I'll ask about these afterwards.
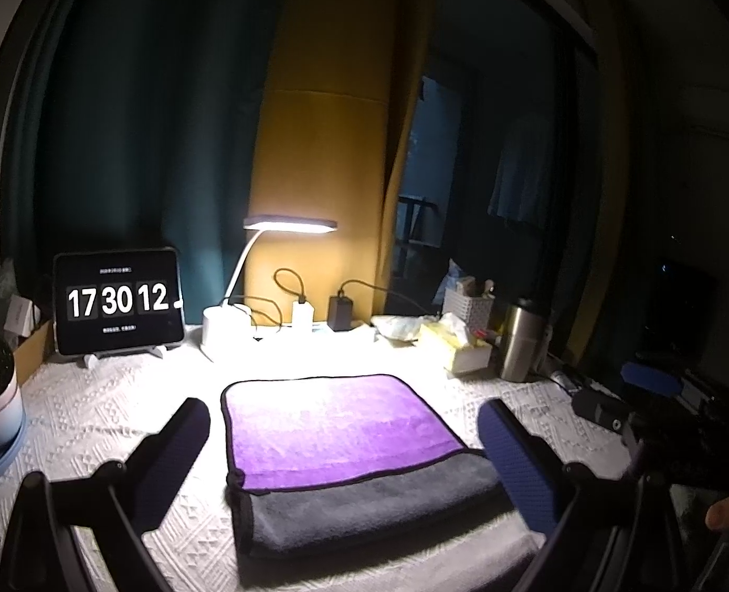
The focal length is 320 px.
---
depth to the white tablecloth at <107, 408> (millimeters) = 311
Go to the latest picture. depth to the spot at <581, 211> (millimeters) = 1122
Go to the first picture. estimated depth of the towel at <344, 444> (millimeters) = 368
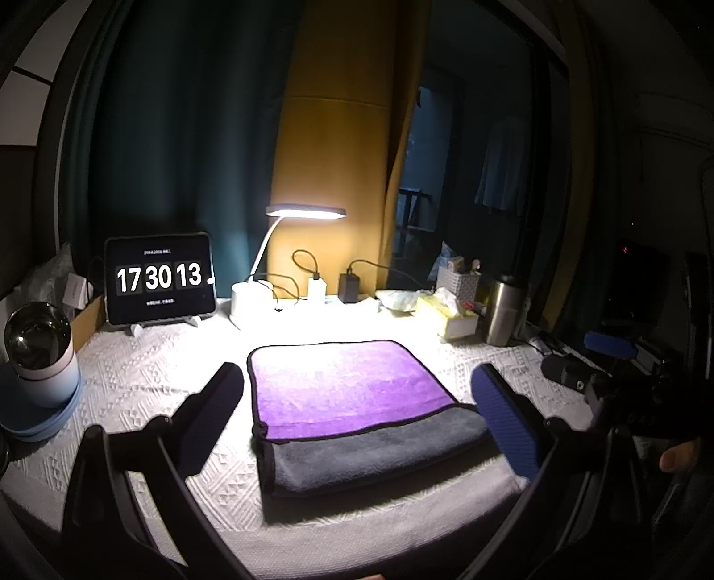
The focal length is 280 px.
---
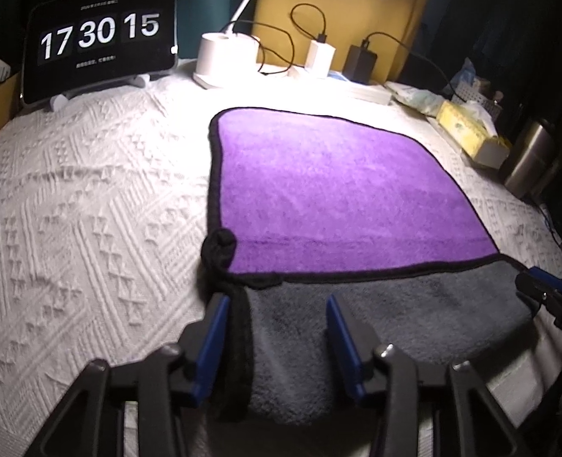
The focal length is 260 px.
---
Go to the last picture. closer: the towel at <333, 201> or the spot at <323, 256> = spot at <323, 256>
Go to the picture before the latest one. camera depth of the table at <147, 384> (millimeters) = 301
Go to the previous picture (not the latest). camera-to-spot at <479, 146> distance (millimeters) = 1687
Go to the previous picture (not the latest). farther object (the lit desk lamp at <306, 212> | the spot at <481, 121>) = spot at <481, 121>
